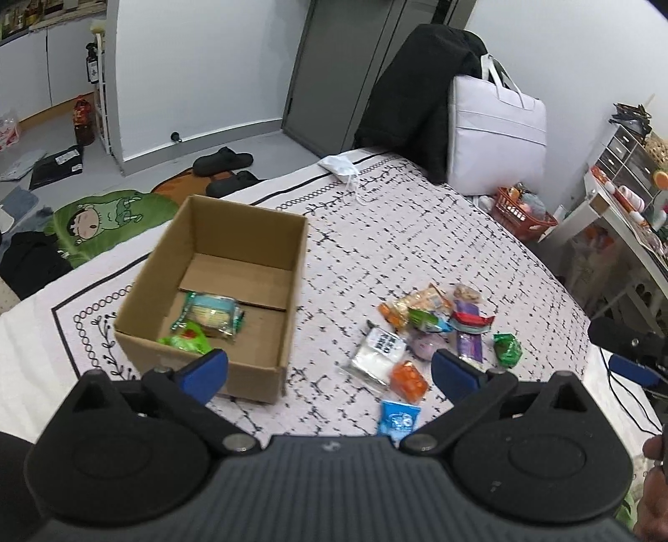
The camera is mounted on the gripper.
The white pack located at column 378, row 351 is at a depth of 36.0 cm.
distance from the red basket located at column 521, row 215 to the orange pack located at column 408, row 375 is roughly 52.5 cm
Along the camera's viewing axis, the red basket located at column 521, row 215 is 61.8 cm out.
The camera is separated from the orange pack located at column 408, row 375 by 33.2 cm.
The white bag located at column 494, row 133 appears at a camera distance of 62.1 cm.
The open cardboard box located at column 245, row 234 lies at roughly 39.3 cm from the camera.
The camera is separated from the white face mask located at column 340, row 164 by 58.3 cm.
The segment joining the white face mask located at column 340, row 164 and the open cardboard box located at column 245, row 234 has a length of 28.5 cm.
